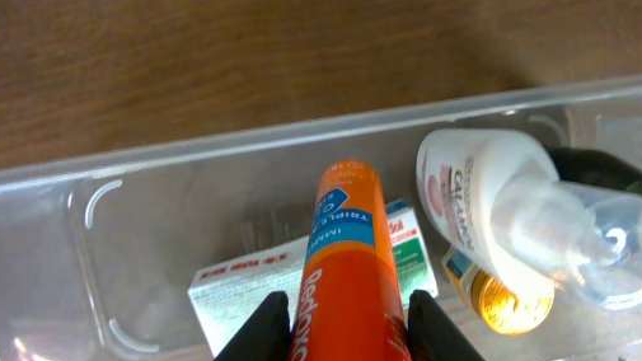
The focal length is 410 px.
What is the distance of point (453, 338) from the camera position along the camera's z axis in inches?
2.74

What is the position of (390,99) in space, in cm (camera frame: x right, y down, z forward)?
(4.1, -4.7, 23.6)

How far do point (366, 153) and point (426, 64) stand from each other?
0.204 ft

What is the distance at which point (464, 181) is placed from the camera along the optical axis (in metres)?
0.154

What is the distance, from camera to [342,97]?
0.235m

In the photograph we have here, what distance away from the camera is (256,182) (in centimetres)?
24.0

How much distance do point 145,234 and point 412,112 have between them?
167 millimetres

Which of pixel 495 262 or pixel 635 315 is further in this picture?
pixel 635 315

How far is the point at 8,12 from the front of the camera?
8.80 inches

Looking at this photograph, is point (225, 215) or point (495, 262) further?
point (225, 215)

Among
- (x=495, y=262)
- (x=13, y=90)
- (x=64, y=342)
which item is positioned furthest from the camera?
(x=64, y=342)

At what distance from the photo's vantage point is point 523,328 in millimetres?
198

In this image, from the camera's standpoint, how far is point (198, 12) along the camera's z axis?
0.226m

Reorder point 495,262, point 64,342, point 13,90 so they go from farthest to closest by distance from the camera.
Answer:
point 64,342 → point 13,90 → point 495,262

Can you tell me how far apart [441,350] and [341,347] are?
18 millimetres

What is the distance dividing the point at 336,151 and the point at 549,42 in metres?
0.144

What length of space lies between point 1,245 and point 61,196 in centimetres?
4.3

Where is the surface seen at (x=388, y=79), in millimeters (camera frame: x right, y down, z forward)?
(39, -58, 234)

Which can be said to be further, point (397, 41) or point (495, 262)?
point (397, 41)

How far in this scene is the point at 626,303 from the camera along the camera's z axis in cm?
9.9

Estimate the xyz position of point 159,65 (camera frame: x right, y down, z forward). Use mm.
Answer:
(-87, -63, 229)

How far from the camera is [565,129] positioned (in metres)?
0.240

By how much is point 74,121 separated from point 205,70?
75 millimetres
